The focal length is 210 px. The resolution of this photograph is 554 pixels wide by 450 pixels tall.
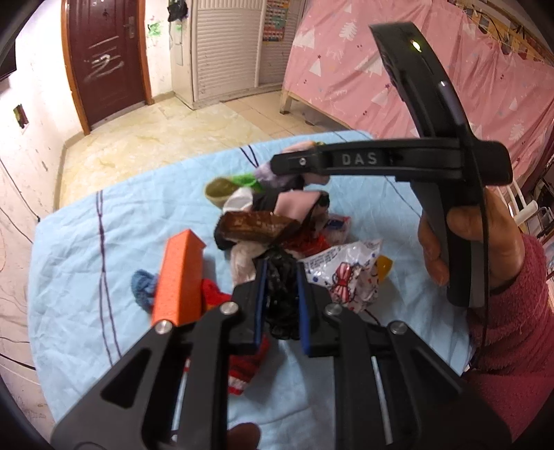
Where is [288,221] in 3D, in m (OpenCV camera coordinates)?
(0.006, 0.002, 0.148)

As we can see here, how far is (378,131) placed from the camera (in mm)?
1280

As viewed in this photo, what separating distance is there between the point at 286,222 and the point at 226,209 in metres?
0.061

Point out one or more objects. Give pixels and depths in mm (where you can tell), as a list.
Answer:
- rectangular orange box (180, 277): 120 mm
- glossy brown wrapper (256, 225): 145 mm
- crinkled white printed plastic bag (343, 273): 127 mm
- crumpled light-blue cloth (69, 249)

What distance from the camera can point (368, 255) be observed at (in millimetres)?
130

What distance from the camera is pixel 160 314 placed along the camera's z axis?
103 mm

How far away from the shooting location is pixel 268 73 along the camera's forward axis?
2030mm

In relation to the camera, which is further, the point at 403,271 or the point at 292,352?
the point at 403,271

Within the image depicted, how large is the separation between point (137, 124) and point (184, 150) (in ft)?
2.633

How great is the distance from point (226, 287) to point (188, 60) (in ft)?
6.634

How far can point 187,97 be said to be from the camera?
174.9 centimetres

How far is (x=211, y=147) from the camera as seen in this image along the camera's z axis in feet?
4.720

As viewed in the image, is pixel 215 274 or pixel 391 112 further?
pixel 391 112

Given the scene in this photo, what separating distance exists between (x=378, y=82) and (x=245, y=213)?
1.506 metres

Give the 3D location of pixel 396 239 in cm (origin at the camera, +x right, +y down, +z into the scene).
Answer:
(13.3, 2.3, 22.0)

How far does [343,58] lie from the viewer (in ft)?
3.869

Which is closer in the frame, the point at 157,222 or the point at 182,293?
the point at 182,293

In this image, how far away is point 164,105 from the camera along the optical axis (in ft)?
5.953
